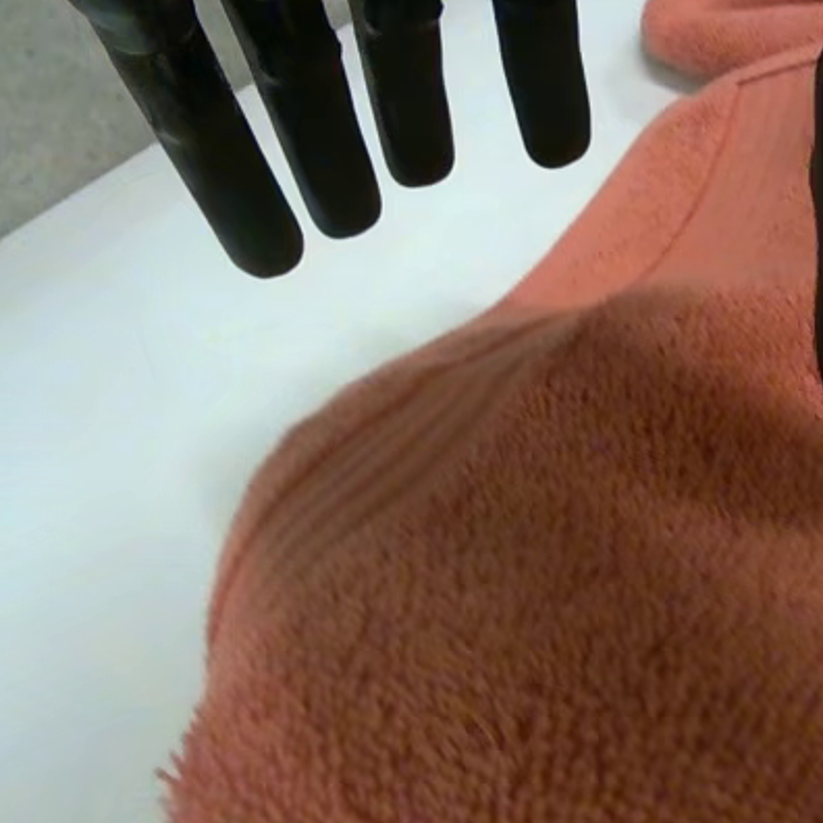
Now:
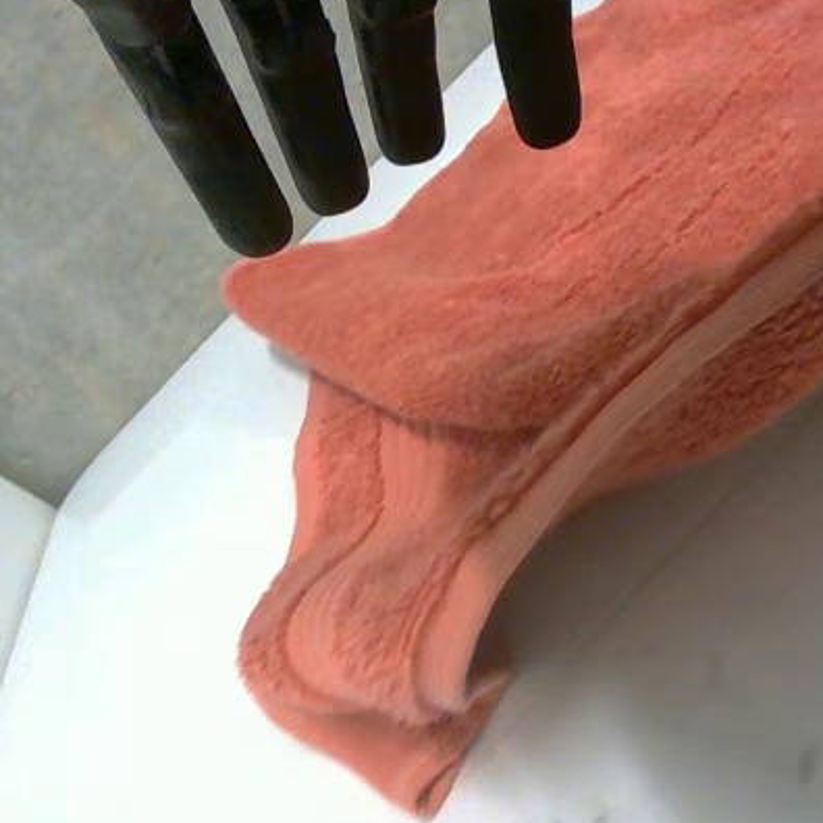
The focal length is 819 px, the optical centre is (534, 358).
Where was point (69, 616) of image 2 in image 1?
out of view
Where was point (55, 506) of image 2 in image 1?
out of view
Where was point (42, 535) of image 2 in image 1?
out of view
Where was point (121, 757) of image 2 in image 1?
out of view
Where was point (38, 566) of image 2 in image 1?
out of view
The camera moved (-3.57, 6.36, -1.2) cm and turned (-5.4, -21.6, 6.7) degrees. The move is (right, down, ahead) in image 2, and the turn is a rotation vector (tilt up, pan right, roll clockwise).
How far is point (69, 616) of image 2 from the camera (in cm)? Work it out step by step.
Match in image 1: out of view, so can't triangulate
Estimated depth ~ 43.7 cm
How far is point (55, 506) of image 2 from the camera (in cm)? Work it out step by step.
Match in image 1: out of view, so can't triangulate
Estimated depth ~ 65.2 cm
